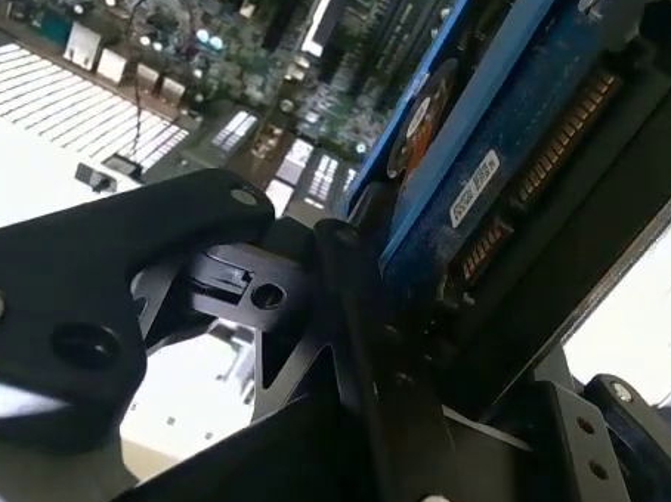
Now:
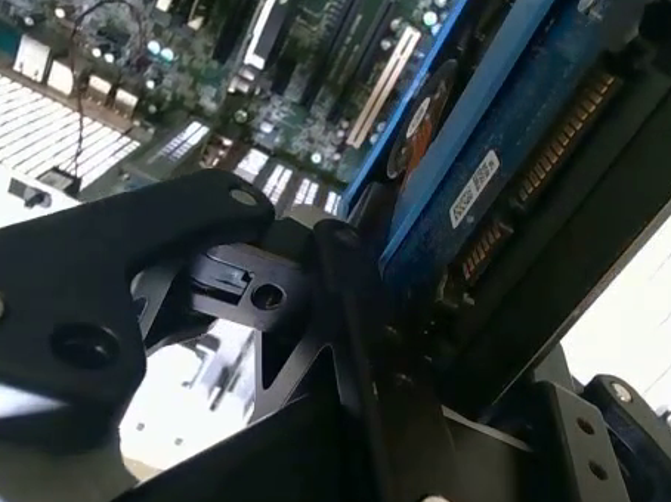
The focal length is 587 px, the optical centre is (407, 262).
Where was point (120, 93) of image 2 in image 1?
[167, 82]
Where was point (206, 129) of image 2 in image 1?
[253, 118]
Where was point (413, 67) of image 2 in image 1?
hidden
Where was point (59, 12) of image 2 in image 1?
[110, 0]
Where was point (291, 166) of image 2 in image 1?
[337, 156]
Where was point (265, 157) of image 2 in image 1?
[309, 147]
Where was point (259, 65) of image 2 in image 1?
[316, 52]
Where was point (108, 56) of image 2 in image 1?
[157, 45]
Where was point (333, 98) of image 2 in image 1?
[381, 87]
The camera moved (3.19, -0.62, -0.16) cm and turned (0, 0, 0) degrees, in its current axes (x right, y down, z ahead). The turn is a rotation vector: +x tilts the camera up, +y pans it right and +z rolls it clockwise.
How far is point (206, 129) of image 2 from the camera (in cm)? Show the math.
In image 1: (253, 118)
Lens distortion: small
With the camera's turn undone = (253, 118) rotated by (0, 0, 0) degrees = (253, 118)
Disparity in x = 253 - 206 = 47 px
Pixels from centre = 253 - 407 = -154 px
Depth = (focal length * move right - pixels from centre * move ahead) / disparity = (587 * 3.19 - (-154) * (-0.16)) / 47 = (1872.53 - 24.64) / 47 = 1847.89 / 47 = 39.3 cm
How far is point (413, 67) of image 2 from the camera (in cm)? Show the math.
In image 1: hidden, so can't triangulate
Depth by eye ≈ 37.9 cm
